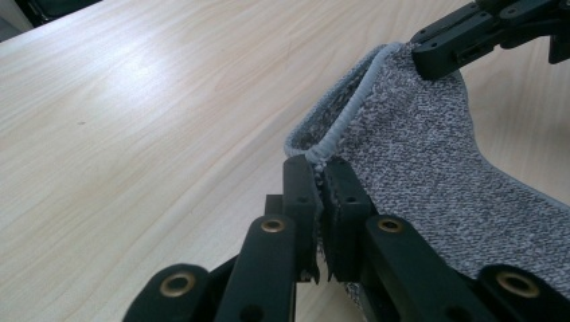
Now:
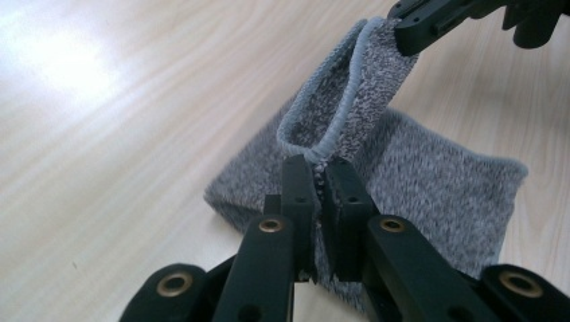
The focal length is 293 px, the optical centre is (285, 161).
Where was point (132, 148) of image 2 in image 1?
[265, 195]
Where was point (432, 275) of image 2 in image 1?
on the gripper
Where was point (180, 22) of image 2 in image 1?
[295, 51]
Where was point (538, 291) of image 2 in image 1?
on the gripper
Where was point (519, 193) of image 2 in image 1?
out of view
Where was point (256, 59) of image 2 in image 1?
hidden
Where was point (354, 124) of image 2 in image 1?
moved
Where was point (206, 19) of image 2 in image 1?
[320, 49]
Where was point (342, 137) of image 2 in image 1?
moved
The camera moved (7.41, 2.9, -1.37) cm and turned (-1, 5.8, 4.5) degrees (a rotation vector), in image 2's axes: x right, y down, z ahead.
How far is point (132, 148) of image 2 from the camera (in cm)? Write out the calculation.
Same point in image 1: (265, 195)
Lens distortion: small
With the camera's turn undone = (265, 195) rotated by (1, -5.8, -4.5) degrees = (238, 193)
Parallax in x = 238 - 132 = 106 px
Pixels from centre = 238 - 285 = -47 px
Depth = (focal length * move right - pixels from centre * move ahead) / parallax = (293 * 7.41 - (-47) * (-1.37)) / 106 = (2171.13 - 64.39) / 106 = 2106.74 / 106 = 19.9 cm
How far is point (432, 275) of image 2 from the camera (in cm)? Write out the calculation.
Same point in image 1: it moves with the camera, so can't triangulate
Depth by eye ~ 5.2 cm
